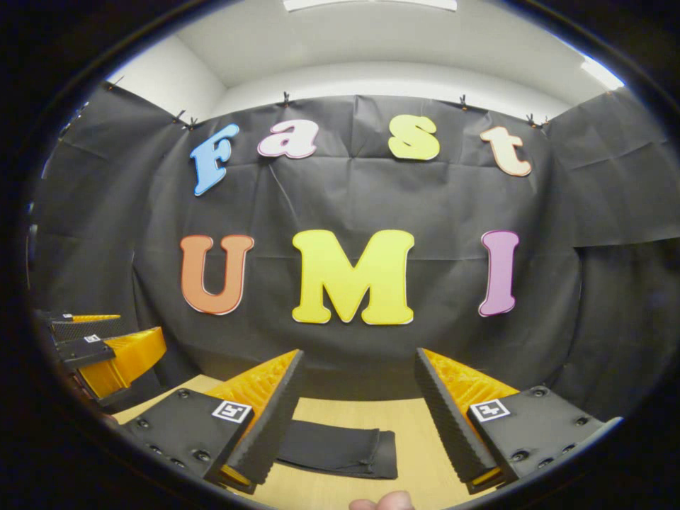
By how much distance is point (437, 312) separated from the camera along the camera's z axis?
666mm

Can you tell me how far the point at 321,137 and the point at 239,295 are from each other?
0.817 metres

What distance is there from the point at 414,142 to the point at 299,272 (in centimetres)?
78.8

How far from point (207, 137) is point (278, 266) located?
87.7 centimetres

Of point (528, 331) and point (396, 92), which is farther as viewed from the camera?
point (396, 92)

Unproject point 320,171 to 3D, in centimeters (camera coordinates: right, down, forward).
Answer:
(-8.0, -36.8, 83.1)

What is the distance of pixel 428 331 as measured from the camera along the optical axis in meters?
0.656

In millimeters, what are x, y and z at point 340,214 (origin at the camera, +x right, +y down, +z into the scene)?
(0, -158, 785)

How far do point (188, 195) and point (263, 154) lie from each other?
388 mm

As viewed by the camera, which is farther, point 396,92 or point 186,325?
point 396,92

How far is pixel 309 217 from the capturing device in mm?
798

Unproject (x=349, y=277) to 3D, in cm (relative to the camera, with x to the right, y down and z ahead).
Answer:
(3.0, 7.9, 71.4)

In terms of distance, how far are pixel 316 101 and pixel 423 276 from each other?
1077 mm

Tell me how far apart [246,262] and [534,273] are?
1111mm

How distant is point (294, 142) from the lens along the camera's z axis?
2.876 feet

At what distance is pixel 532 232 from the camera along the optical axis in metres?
0.688

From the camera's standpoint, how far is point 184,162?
824mm

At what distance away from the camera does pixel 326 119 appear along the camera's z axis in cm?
91.8

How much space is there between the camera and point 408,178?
2.607ft

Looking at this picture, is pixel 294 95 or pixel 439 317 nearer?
pixel 439 317

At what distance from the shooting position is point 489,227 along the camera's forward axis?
0.718 meters
